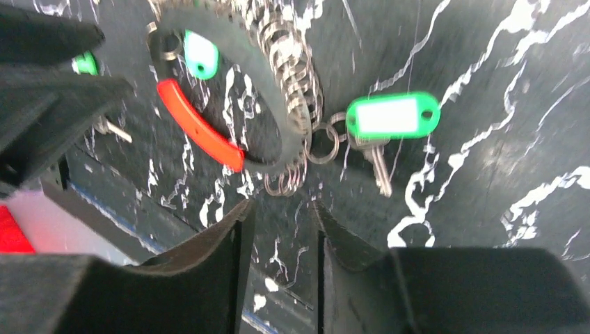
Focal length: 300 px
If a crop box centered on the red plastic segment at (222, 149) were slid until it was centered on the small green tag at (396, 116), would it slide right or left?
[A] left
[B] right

[B]

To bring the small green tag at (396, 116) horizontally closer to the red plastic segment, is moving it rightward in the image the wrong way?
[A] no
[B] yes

[B]

